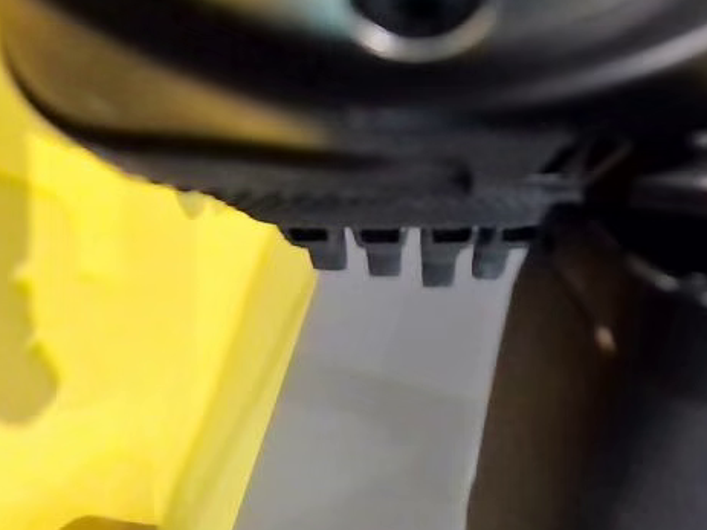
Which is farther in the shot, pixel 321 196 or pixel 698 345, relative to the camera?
pixel 321 196

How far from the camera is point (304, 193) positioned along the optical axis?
68mm

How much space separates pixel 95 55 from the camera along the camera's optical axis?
5.1cm

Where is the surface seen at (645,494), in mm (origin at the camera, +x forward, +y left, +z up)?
(39, -28, -22)

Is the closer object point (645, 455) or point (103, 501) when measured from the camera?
point (645, 455)

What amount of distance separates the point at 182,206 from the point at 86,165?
6.4 centimetres

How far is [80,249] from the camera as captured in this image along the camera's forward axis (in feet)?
0.564

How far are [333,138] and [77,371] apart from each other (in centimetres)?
17.5

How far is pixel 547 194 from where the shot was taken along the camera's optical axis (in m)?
0.059

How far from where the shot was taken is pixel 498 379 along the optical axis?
2.41 inches

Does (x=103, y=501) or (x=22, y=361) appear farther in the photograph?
(x=103, y=501)

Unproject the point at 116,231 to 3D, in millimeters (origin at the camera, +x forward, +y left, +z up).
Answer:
(188, 87, 11)

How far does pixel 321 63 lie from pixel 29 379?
6.47 inches

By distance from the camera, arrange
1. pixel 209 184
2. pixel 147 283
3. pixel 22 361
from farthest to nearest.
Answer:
pixel 147 283 > pixel 22 361 > pixel 209 184

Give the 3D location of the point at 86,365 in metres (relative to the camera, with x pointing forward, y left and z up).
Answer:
(0.189, 0.102, -0.040)

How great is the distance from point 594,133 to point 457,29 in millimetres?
18

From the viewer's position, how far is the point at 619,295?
0.041 metres

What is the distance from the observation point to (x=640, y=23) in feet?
0.131

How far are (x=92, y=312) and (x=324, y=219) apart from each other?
0.458ft

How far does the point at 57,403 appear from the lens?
0.177m

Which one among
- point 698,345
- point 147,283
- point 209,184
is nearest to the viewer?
point 698,345

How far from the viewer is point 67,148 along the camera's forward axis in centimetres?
15.6
